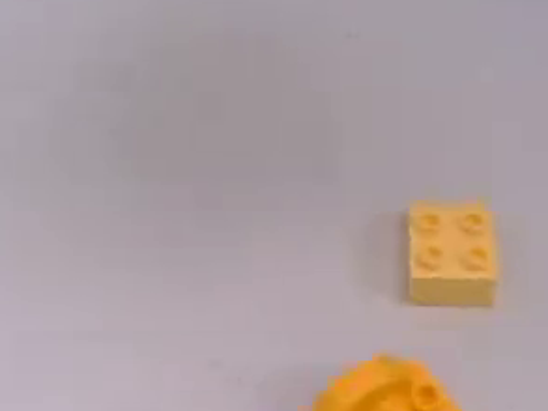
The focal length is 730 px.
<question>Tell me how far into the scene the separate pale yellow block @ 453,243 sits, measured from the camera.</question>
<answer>27.6 centimeters</answer>
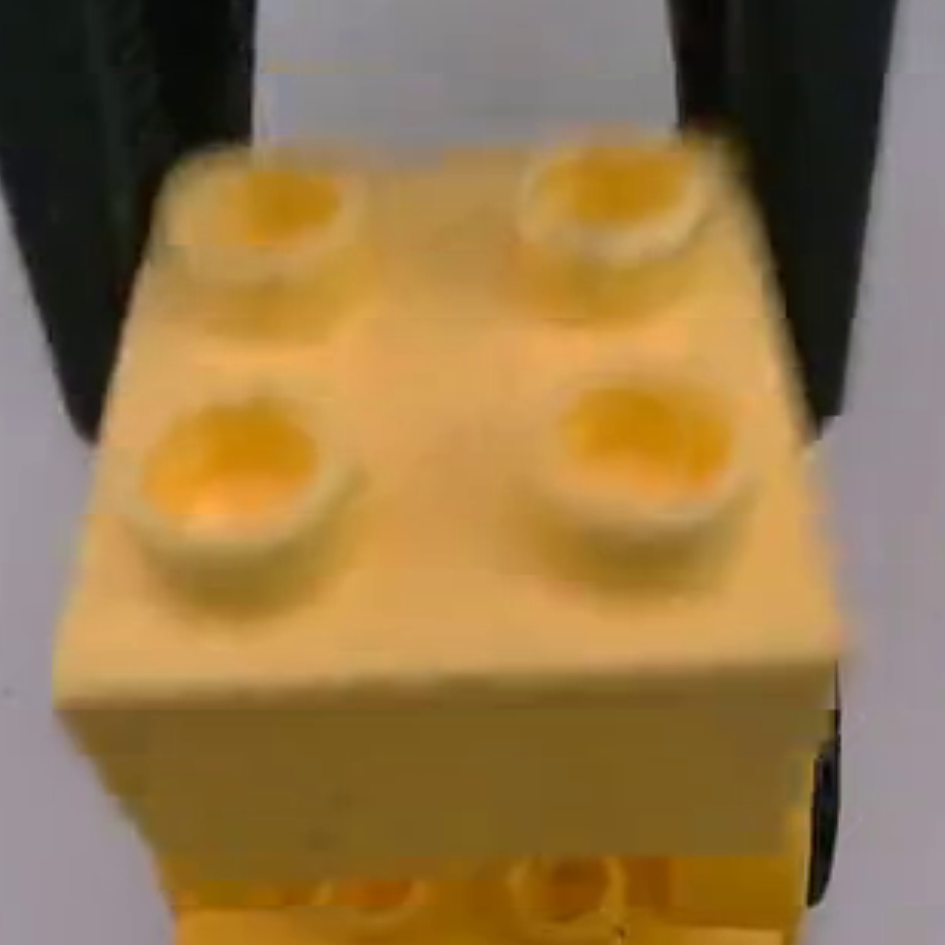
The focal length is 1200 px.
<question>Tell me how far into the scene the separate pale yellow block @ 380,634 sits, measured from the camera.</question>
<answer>4.9 centimeters</answer>
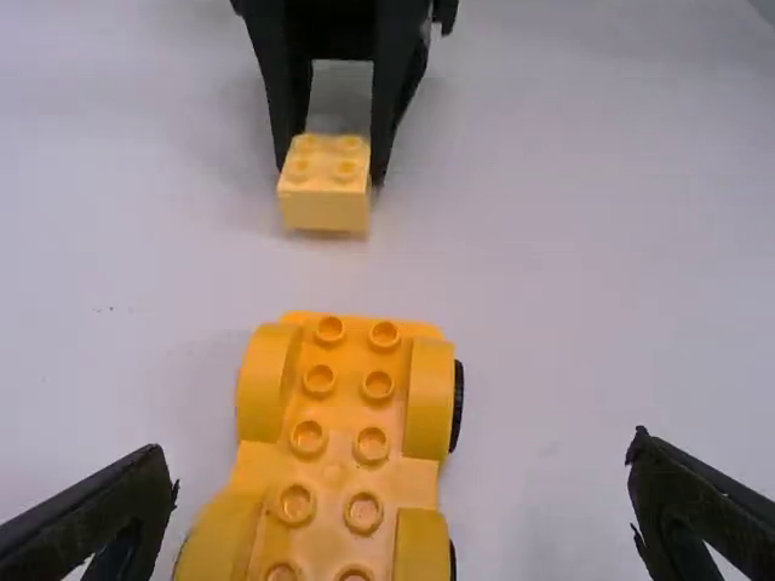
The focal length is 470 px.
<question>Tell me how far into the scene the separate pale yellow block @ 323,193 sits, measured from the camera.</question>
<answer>16.8 centimeters</answer>
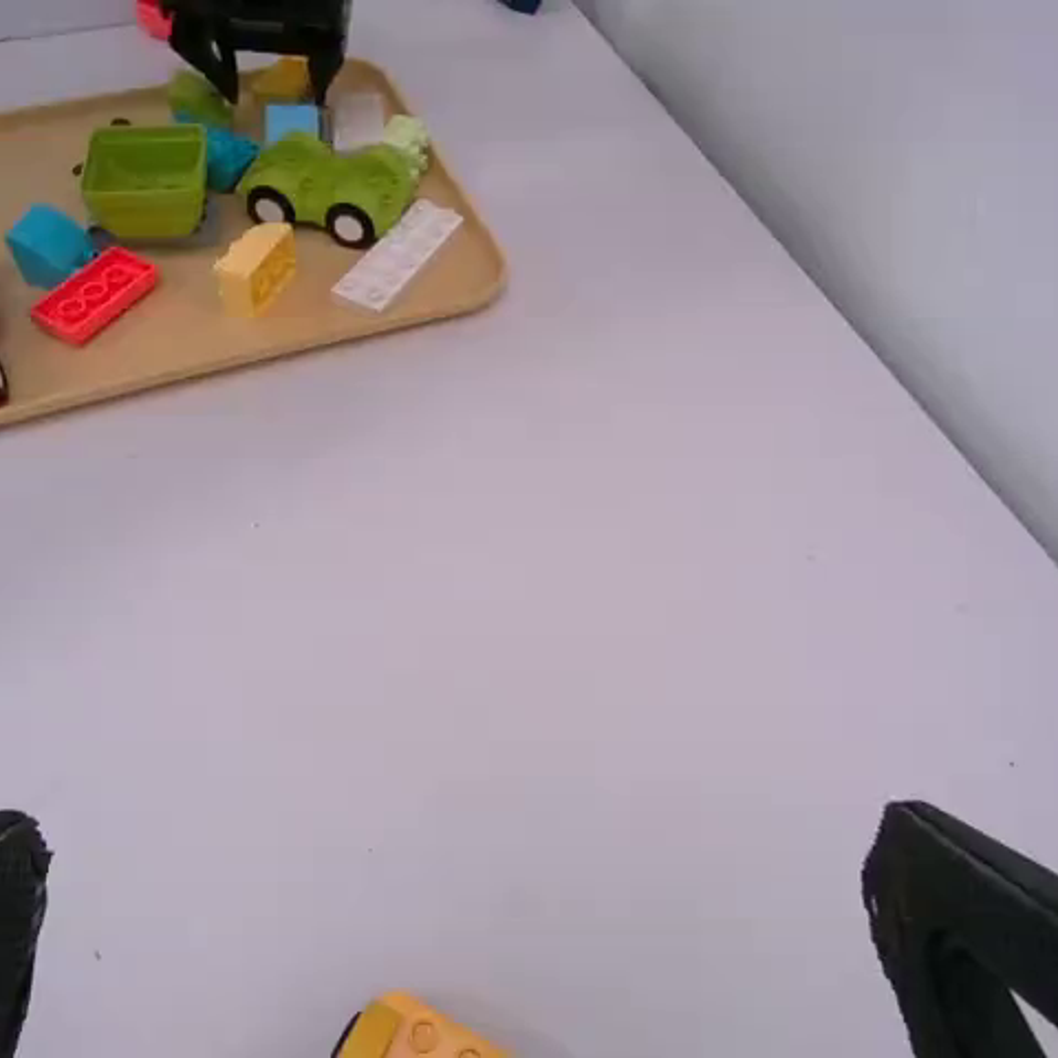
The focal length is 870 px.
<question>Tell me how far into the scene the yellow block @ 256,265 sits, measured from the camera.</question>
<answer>44.9 centimeters</answer>
